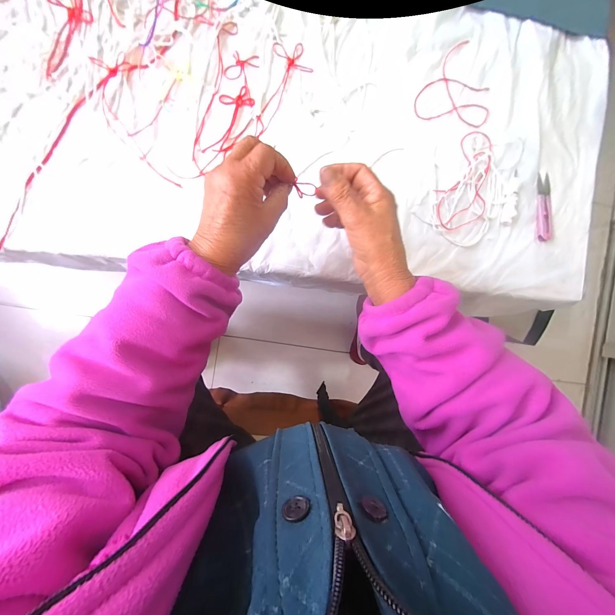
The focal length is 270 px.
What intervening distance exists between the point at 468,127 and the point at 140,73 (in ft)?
1.520

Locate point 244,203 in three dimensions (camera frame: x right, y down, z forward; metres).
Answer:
(-0.052, -0.086, 0.221)

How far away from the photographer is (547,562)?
14.2cm

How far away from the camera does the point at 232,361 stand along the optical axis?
0.775m

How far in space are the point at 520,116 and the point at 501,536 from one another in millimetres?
532

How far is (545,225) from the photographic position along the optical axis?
1.331ft

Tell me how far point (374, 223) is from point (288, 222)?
162mm

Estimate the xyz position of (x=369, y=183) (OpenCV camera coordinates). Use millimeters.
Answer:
(60, -121, 260)

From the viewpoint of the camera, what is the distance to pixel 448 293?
246 millimetres

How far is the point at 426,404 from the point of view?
0.264m

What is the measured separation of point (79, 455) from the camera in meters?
0.184

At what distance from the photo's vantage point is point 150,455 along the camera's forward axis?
231 millimetres

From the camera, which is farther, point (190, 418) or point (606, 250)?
point (606, 250)

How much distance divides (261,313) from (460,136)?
1.925 ft

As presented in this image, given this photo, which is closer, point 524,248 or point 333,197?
point 333,197

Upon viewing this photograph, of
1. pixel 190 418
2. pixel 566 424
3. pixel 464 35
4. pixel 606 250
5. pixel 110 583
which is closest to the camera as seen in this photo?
pixel 110 583

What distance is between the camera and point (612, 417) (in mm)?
869

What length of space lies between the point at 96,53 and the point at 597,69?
2.417 feet

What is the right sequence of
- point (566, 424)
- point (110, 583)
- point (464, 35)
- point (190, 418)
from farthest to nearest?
point (464, 35)
point (190, 418)
point (566, 424)
point (110, 583)

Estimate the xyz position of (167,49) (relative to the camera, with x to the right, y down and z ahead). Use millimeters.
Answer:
(-186, -343, 354)

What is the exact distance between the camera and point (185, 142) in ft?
1.169

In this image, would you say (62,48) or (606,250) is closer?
(62,48)

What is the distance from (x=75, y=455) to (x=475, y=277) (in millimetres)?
482
